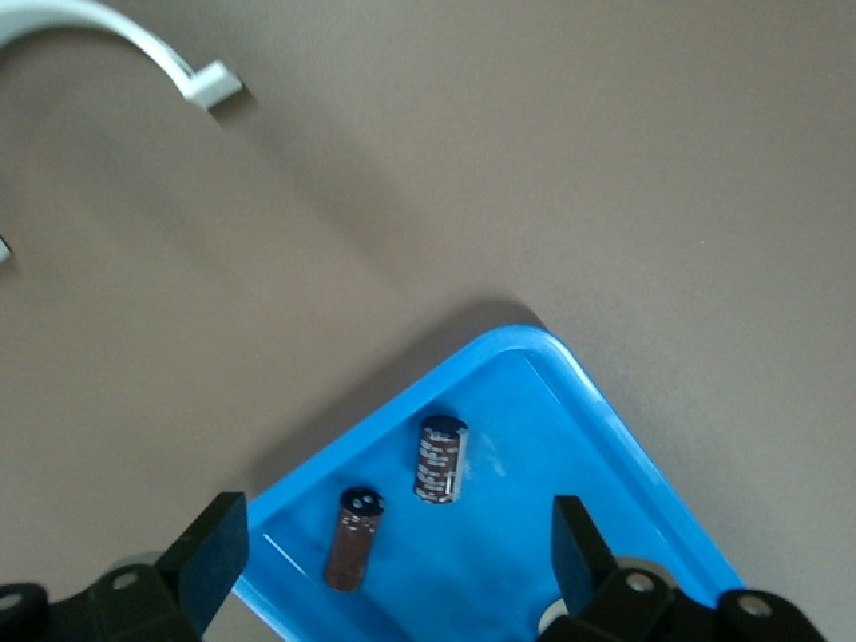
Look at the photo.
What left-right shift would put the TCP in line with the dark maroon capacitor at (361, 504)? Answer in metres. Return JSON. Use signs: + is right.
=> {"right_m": -0.03}
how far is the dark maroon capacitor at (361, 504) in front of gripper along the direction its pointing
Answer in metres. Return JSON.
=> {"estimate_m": 0.15}
